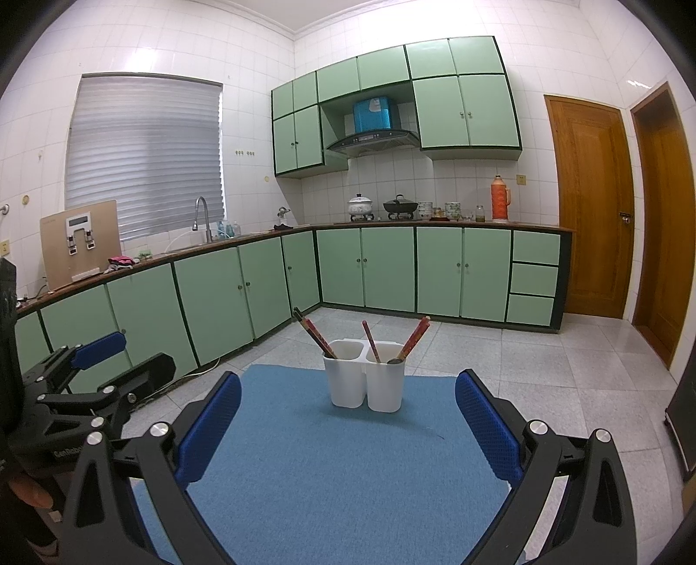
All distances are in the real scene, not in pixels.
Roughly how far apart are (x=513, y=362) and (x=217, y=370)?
6.087 ft

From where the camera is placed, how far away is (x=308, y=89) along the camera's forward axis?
2.035 meters

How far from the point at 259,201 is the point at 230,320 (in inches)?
53.18

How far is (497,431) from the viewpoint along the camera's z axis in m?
0.078

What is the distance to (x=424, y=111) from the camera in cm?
164.7

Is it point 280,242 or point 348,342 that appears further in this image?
point 280,242

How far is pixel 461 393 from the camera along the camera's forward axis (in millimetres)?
110

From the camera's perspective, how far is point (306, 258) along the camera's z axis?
2347 millimetres

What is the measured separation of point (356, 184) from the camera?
8.577 ft

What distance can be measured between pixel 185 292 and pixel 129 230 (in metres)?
0.735

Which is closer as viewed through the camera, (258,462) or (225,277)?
(258,462)

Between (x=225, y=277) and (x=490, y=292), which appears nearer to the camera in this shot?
(x=225, y=277)

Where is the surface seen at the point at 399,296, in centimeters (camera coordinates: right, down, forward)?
(41.7, 0.4, 216.4)

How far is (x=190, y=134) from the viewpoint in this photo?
165.1 cm

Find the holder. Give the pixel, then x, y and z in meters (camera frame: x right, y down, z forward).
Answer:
(366,378), at (0.033, 0.153, 0.475)

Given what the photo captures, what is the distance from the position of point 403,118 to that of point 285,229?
1.581m

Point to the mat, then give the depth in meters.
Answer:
(348, 470), 0.354 meters

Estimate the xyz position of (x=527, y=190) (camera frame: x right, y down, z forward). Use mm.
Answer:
(1554, -917, 1807)

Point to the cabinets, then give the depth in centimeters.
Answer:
[440,270], 191.9 centimeters

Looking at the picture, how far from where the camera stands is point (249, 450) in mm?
392
